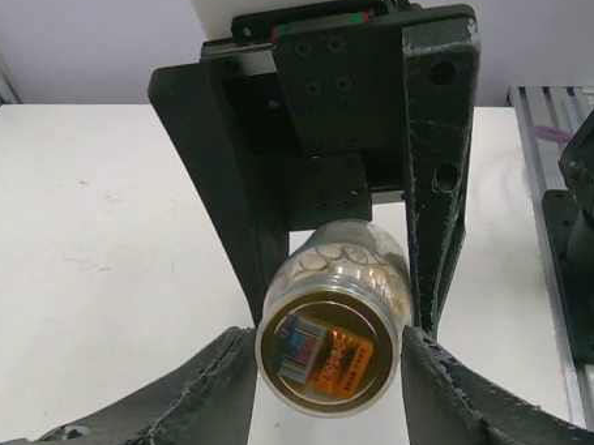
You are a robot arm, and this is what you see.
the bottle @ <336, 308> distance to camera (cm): 13.6
